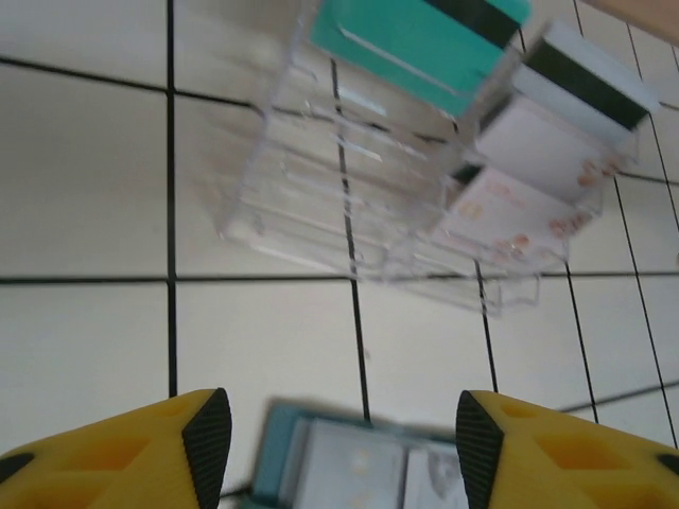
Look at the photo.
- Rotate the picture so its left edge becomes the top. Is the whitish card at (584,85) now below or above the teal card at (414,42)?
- below
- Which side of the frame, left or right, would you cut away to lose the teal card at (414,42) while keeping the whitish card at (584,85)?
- left
